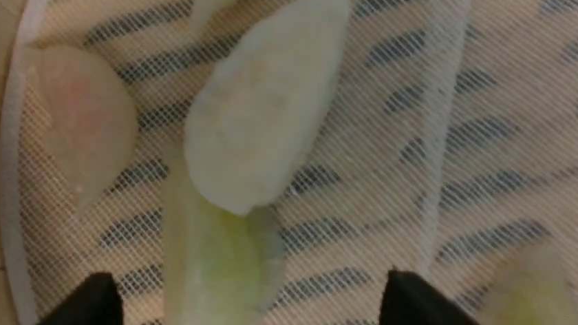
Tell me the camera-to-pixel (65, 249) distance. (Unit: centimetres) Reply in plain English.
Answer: 15.2 centimeters, roughly.
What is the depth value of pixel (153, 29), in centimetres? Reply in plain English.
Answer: 16.1 centimeters from the camera.
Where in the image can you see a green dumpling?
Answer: (219, 278)
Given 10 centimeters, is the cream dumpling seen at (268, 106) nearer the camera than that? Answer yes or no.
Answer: No.
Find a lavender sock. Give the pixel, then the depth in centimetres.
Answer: I can't answer that: there isn't a lavender sock in the photo.
